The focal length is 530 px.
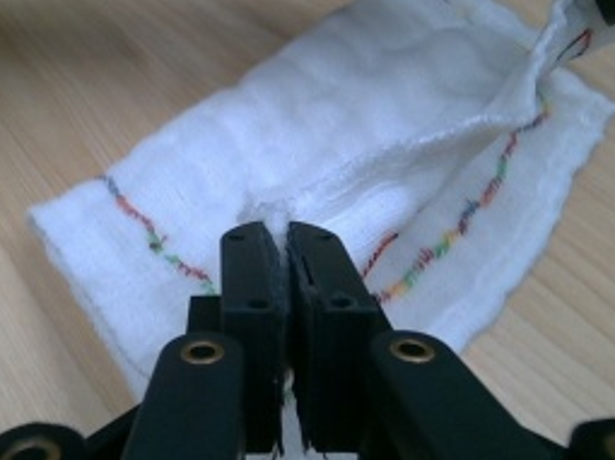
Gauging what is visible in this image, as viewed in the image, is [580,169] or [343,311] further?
[580,169]

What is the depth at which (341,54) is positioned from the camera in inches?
9.75

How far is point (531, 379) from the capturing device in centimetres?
18.9

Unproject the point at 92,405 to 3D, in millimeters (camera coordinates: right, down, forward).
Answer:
(-64, 53, 150)

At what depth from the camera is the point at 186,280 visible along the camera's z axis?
176 mm

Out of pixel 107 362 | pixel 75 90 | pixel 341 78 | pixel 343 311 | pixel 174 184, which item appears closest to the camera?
pixel 343 311

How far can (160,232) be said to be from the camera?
0.18m

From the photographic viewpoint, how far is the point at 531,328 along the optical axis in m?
0.20

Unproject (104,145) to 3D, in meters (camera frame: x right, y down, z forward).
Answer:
(-0.083, -0.035, 0.206)

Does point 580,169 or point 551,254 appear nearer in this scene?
point 551,254

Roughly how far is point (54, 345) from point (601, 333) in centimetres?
19.2

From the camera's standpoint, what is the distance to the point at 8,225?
17.6 cm

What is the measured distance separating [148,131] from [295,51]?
0.08 m

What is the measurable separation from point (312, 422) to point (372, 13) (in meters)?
0.24

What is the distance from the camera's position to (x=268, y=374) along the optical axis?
77mm

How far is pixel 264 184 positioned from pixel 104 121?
0.07 m

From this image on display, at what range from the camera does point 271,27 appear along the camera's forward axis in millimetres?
270

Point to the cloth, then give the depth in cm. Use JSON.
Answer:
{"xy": [350, 95], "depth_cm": 23.5}
